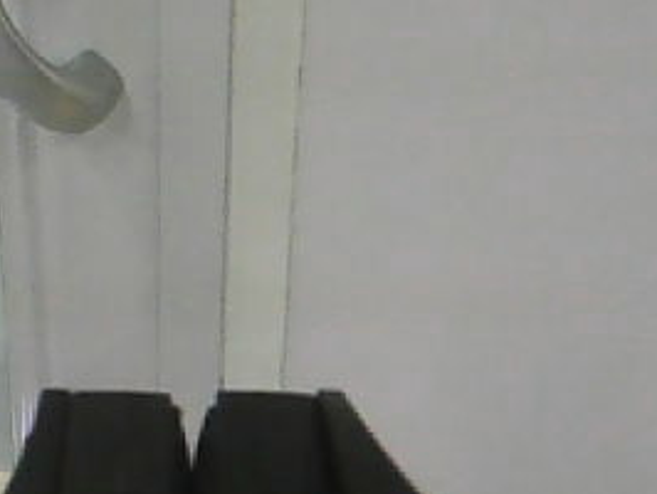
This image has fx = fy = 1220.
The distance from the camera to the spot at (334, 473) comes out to 0.102 m.
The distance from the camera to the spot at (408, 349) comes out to 0.623 m.
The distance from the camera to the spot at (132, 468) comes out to 0.099 m.
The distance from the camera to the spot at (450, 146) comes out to 0.567 m.
